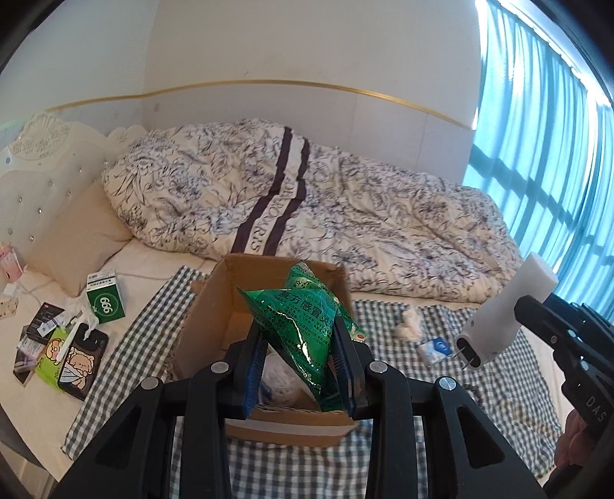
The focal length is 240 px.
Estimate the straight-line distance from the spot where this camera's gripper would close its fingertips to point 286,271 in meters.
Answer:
0.288

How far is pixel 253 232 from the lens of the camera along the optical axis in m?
0.609

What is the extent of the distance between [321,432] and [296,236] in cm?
49.1

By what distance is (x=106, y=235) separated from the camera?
564 millimetres

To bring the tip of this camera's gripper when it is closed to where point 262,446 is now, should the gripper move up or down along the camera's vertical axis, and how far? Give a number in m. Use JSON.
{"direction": "down", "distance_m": 0.227}

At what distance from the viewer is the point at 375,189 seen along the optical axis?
787 millimetres

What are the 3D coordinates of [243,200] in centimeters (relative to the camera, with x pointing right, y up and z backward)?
(-17.2, 20.2, -72.6)

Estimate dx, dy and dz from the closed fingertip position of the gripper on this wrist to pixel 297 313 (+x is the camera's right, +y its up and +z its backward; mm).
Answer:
(0, 13, 28)

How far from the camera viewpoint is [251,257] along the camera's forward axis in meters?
0.406

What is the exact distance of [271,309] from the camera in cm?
10.2

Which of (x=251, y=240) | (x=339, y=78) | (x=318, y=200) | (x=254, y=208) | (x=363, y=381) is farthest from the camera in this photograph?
(x=339, y=78)

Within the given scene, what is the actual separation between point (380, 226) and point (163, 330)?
671mm

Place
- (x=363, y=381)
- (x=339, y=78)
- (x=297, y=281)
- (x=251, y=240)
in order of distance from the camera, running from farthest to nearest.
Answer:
1. (x=339, y=78)
2. (x=251, y=240)
3. (x=297, y=281)
4. (x=363, y=381)

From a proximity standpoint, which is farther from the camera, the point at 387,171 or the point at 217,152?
the point at 387,171

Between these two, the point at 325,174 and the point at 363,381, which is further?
the point at 325,174

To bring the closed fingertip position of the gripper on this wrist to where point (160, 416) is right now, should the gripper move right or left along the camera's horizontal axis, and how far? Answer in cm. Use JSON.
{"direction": "left", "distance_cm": 4.2}

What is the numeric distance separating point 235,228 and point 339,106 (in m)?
0.869

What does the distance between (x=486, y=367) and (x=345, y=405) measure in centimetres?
54.9

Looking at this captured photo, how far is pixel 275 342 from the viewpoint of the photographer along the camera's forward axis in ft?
0.331

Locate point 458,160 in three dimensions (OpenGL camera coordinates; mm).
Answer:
(905, 582, -1015)

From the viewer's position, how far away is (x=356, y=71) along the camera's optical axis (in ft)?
2.840

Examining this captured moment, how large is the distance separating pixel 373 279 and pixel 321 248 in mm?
154

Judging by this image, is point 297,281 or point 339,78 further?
point 339,78

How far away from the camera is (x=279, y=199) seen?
0.736 metres

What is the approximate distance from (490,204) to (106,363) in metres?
1.310

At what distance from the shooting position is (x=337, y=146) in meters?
1.090

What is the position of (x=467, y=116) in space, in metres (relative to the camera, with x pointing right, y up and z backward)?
(0.940, 0.810, -0.860)
